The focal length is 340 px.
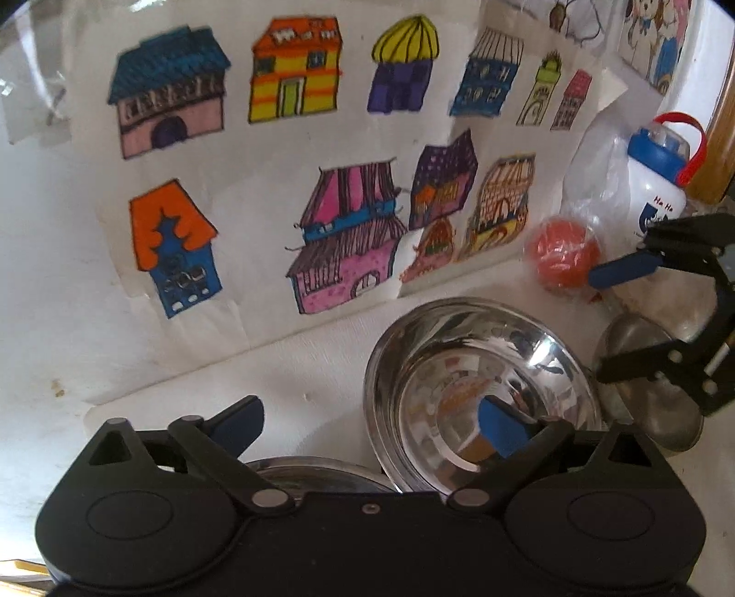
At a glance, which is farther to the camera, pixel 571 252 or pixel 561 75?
pixel 571 252

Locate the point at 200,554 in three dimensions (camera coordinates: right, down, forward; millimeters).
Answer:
(-28, 39, 41)

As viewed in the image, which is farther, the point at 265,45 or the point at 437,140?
the point at 437,140

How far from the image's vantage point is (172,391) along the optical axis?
194 mm

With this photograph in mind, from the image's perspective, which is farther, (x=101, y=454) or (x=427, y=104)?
(x=427, y=104)

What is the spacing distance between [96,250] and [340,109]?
0.427 feet

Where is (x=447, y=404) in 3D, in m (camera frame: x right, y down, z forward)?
(0.049, 0.057, 0.213)

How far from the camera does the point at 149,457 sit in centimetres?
6.5

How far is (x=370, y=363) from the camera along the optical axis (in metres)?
0.199

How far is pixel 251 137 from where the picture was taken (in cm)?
12.6

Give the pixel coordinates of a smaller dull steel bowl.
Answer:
(643, 390)

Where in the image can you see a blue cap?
[655,155]

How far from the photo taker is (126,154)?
0.323 feet

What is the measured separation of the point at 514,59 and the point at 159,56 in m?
0.192

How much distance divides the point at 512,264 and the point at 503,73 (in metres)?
0.192

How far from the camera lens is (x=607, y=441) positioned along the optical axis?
0.235ft

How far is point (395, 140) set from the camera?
164 mm

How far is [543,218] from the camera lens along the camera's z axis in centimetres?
29.8

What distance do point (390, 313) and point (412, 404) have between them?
0.079m
